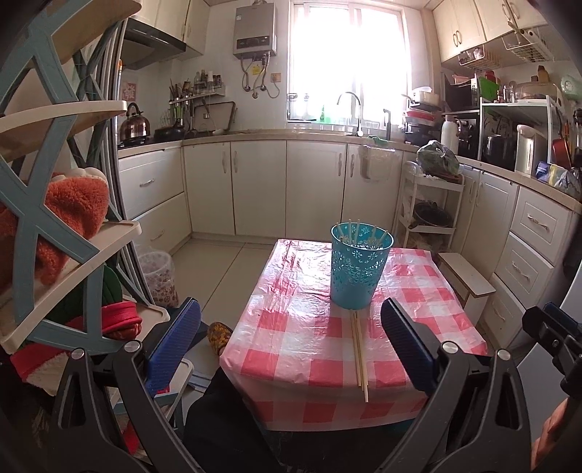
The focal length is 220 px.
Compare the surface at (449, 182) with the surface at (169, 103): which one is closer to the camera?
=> The surface at (449, 182), I think.
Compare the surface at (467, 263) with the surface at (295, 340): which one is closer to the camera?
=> The surface at (295, 340), I think.
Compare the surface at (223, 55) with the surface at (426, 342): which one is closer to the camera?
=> The surface at (426, 342), I think.
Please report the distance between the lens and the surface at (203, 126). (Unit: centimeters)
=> The camera is 165.5 cm from the surface at (203, 126).
